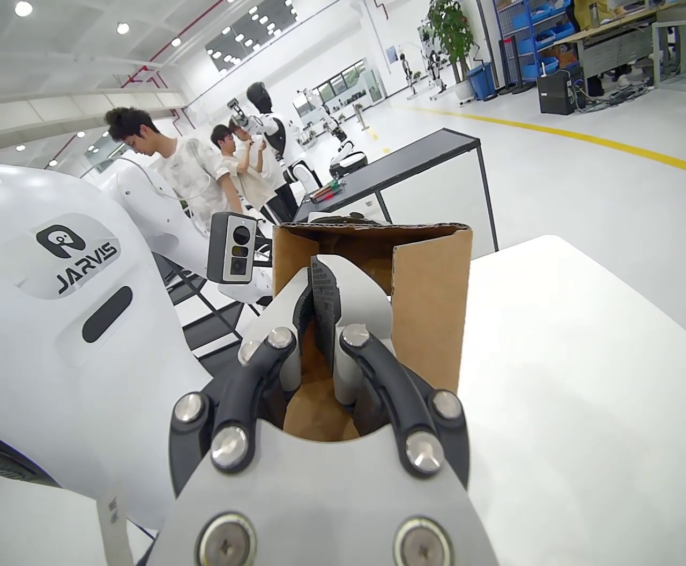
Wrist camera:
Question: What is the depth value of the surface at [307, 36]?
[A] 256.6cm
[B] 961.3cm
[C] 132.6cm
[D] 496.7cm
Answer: D

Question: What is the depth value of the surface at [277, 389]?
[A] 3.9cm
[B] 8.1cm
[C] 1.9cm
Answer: B

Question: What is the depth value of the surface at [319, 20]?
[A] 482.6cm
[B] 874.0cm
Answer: A

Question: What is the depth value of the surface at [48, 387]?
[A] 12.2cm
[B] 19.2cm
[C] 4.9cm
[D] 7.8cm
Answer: B

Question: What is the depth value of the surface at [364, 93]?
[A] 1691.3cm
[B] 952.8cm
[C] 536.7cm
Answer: C

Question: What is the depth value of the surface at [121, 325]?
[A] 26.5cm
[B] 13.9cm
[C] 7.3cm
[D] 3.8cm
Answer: A

